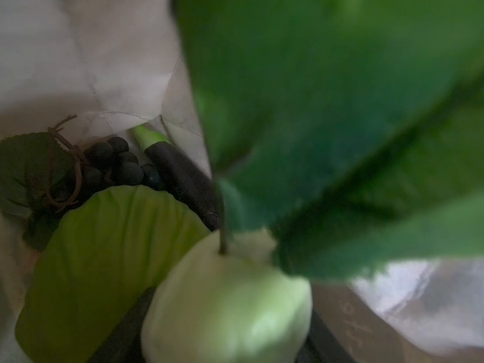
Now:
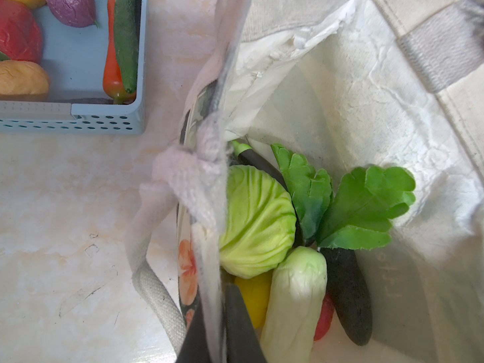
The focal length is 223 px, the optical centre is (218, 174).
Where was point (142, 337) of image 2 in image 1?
out of view
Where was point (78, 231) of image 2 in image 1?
out of view
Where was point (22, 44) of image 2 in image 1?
out of view
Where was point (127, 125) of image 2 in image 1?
out of view
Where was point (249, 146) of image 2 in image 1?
[162, 135]
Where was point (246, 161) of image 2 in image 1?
[154, 163]
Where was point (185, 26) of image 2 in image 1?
out of view
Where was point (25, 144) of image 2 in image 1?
out of view
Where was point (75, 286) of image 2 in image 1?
out of view
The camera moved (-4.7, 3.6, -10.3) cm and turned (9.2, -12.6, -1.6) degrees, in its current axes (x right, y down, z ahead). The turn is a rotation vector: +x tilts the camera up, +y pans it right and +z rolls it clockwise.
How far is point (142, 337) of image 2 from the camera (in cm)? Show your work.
Match in image 1: out of view, so can't triangulate
Depth by eye ≈ 25.3 cm
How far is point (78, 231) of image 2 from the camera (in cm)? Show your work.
Match in image 1: out of view, so can't triangulate
Depth by eye ≈ 26.6 cm
